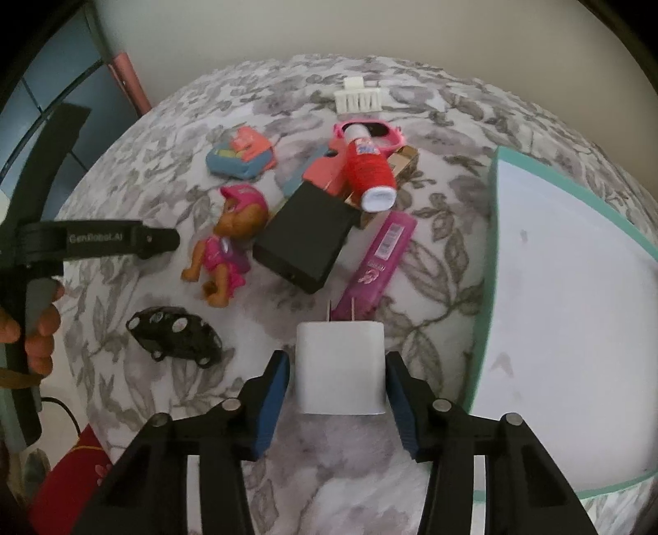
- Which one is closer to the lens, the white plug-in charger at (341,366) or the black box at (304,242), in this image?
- That's the white plug-in charger.
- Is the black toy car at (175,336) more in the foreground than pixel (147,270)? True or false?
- true
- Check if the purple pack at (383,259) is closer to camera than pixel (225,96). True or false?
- true
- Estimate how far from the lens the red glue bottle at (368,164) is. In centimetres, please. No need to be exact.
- The depth is 14 cm.
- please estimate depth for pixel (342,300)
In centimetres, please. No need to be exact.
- Roughly 14 cm from the viewpoint.
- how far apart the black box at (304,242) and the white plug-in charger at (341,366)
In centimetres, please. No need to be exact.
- Roughly 6 cm.
